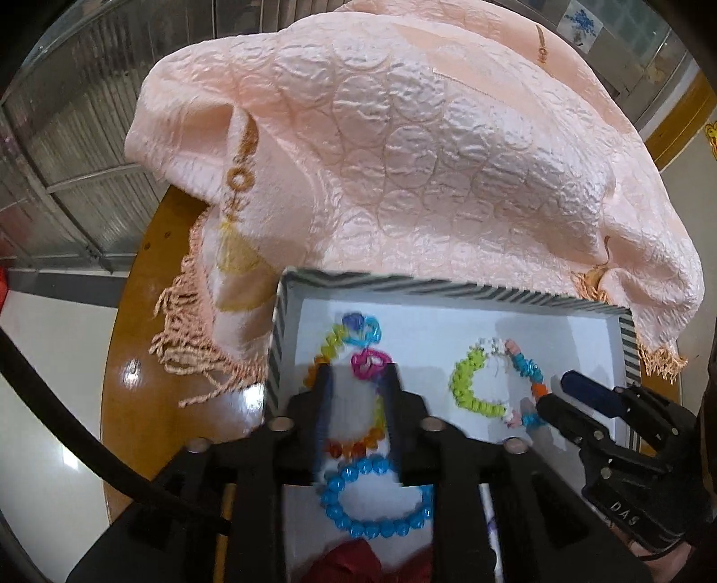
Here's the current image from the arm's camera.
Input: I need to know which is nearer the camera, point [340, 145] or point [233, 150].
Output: point [233, 150]
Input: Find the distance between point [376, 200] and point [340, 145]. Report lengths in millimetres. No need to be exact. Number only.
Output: 45
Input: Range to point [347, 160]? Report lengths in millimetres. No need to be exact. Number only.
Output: 149
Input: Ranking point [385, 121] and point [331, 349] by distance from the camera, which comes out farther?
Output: point [331, 349]
